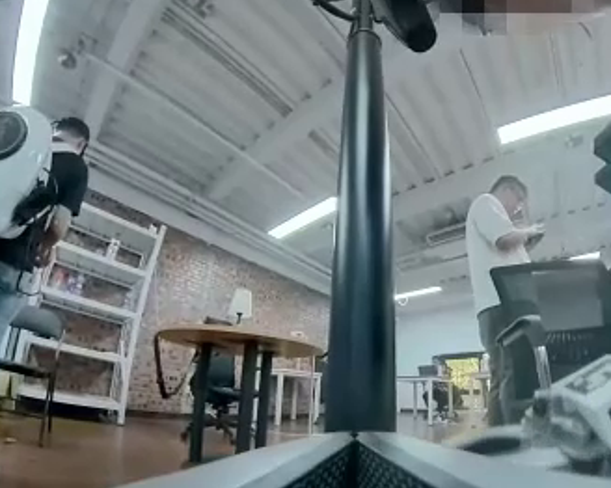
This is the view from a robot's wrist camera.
Operator: What is the depth value of the point at x=131, y=92? Round it.
Robot: 2.6 m.
Operator: I need the depth offset of the point at x=224, y=202 relative to the point at x=503, y=285, please. Round it.
Robot: 3.1 m.
Operator: I'd like the distance from the camera to the point at x=276, y=388. Round it.
Robot: 3.5 m.
Operator: So how far away from us is the point at x=254, y=125 in this picture? Round it.
Robot: 2.9 m.
